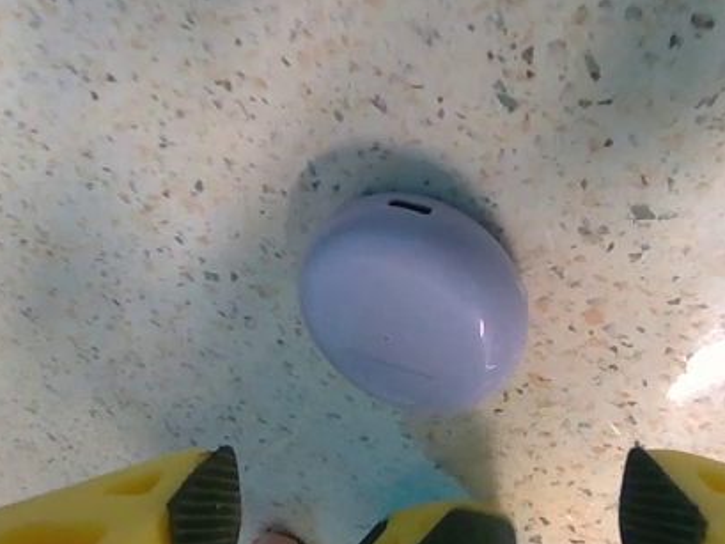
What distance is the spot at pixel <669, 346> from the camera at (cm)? 13.5 centimetres, roughly.
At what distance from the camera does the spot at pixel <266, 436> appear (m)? The camera is 0.222 metres from the spot at pixel <266, 436>.
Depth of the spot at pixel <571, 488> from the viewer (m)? About 0.173 metres from the camera.
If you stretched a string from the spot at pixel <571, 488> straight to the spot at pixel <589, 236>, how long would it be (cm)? Just about 7.6 centimetres.
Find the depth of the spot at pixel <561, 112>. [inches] It's roughly 4.6 inches from the lens.
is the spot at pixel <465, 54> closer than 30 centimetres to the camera yes
